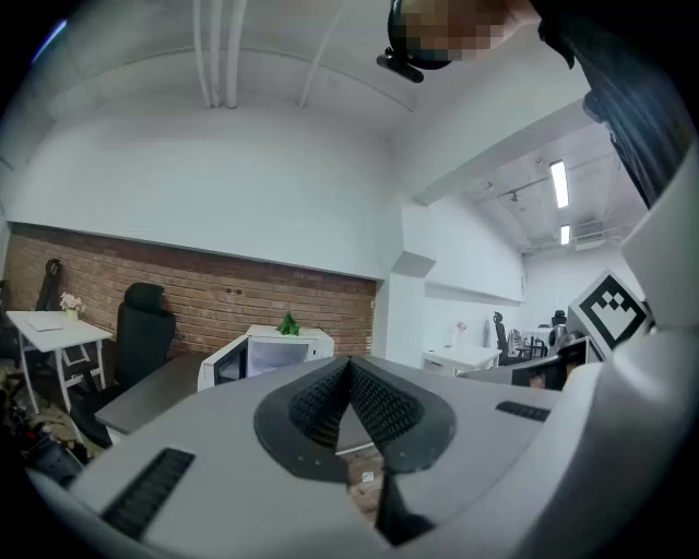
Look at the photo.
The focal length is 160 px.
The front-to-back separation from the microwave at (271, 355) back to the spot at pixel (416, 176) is 0.39 meters.
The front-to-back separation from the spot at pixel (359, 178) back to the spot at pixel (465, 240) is 0.68 meters.
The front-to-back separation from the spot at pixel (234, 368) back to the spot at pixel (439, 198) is 0.78 meters.
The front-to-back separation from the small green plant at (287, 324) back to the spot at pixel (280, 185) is 0.25 meters.
